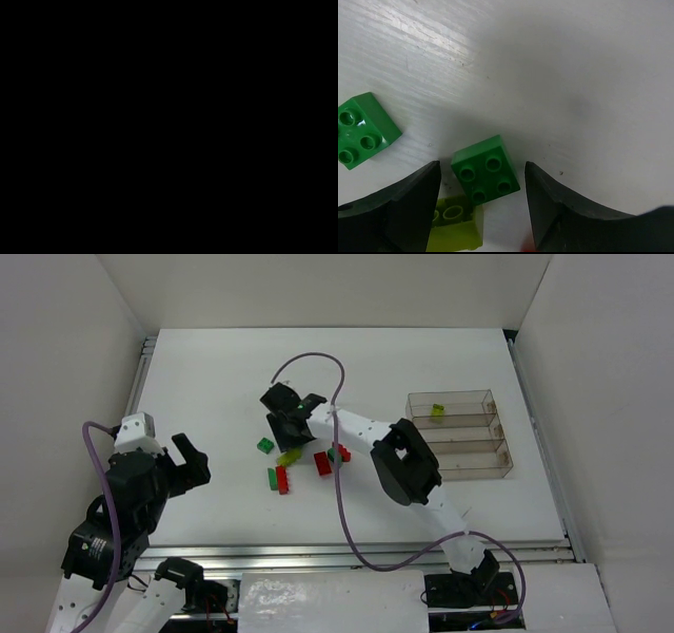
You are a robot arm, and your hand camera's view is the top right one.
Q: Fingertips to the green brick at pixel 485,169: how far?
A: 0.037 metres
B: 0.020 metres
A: B
